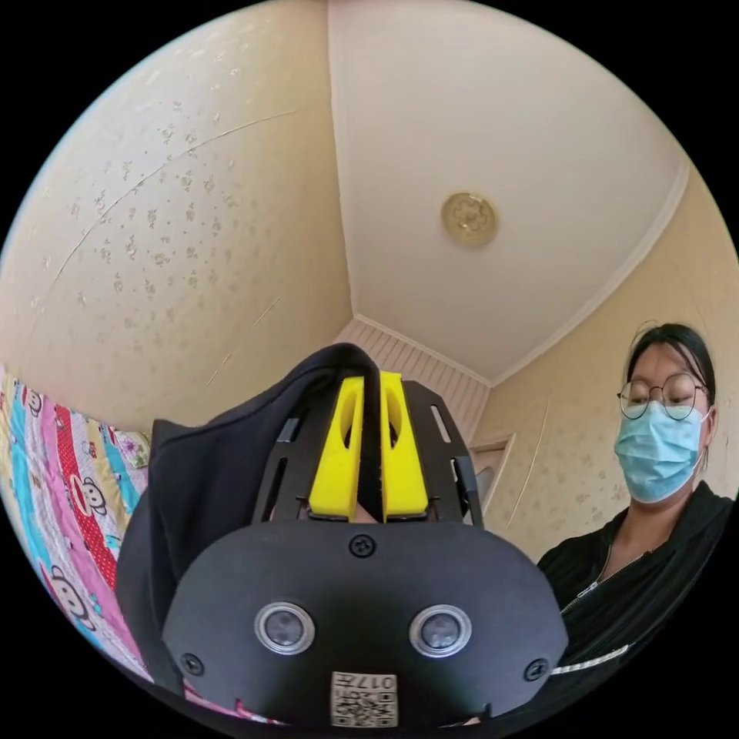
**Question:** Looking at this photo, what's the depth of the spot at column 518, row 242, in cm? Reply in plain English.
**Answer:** The spot at column 518, row 242 sits 112.2 cm from the camera.

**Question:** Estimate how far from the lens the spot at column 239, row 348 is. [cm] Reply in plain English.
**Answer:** The spot at column 239, row 348 has a depth from the camera of 138.6 cm.

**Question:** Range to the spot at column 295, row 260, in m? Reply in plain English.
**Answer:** The range from the camera to the spot at column 295, row 260 is 1.429 m.

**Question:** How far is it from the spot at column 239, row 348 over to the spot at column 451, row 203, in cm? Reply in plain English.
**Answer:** The distance separating the spot at column 239, row 348 and the spot at column 451, row 203 is roughly 179.4 cm.

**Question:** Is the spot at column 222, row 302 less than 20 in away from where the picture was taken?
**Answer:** no

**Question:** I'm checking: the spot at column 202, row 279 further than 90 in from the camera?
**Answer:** no

